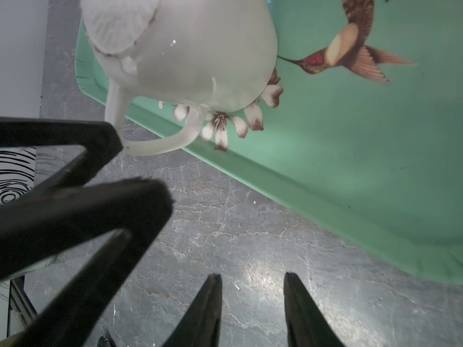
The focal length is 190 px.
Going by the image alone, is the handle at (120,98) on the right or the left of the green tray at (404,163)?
left
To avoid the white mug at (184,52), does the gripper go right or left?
right
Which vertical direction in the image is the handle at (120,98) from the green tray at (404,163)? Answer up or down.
up
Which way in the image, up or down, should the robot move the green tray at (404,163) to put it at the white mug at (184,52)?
up
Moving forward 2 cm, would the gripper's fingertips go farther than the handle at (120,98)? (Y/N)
N
